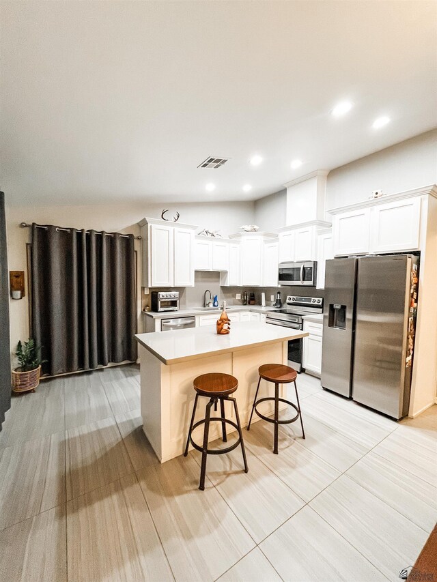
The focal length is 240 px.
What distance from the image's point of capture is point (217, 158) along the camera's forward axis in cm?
291

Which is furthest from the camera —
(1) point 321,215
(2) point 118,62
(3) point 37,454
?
(1) point 321,215

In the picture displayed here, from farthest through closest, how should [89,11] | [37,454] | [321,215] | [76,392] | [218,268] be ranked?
1. [218,268]
2. [321,215]
3. [76,392]
4. [37,454]
5. [89,11]

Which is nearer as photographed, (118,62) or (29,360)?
(118,62)

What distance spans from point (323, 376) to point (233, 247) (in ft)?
9.62

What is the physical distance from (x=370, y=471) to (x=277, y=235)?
4.03m

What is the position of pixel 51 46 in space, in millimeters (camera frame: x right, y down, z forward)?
(-847, -1244, 1217)

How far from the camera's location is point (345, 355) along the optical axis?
9.69 feet

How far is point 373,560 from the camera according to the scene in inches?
50.3

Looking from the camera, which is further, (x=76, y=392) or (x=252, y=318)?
(x=252, y=318)

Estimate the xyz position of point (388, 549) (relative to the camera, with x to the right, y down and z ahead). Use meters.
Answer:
(0.94, 1.44, 1.33)

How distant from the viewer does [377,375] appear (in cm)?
266

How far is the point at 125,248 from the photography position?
4.02 m

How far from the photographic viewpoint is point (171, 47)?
1382 millimetres

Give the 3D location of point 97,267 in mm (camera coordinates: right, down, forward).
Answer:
(-1913, -379, 3807)

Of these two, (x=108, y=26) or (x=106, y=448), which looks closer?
(x=108, y=26)

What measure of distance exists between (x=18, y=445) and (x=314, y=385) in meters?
3.34

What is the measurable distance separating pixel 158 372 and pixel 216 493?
92 cm

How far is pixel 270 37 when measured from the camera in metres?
1.43

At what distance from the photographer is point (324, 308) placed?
318 cm

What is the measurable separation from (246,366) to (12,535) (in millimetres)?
1886

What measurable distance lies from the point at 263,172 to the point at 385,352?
293cm

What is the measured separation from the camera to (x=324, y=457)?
6.59 feet
